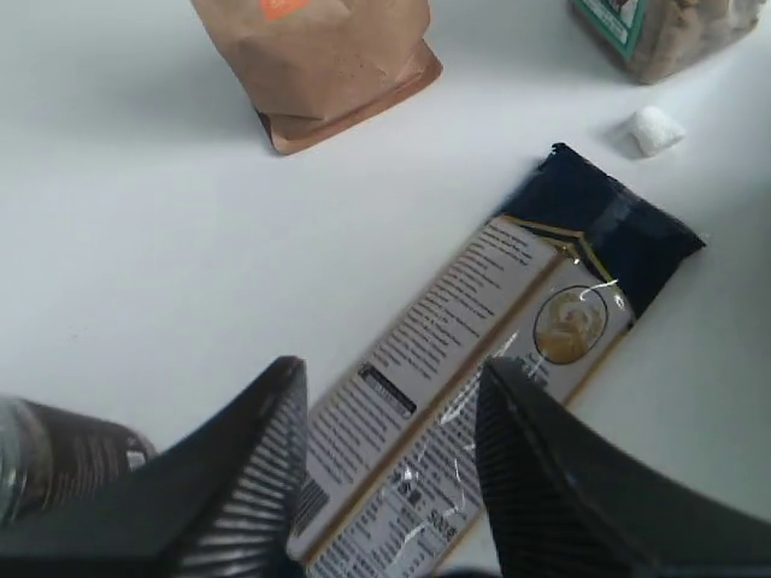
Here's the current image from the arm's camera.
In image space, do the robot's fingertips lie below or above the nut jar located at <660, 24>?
The robot's fingertips appear below the nut jar located at <660, 24> in the 2D image.
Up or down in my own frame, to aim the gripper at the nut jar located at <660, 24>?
Shift up.
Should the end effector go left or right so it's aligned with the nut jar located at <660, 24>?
For the nut jar located at <660, 24>, it's right.
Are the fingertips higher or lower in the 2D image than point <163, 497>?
In the 2D image, the fingertips appear higher than point <163, 497>.
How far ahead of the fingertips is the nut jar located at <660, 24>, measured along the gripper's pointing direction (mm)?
Roughly 261 mm.
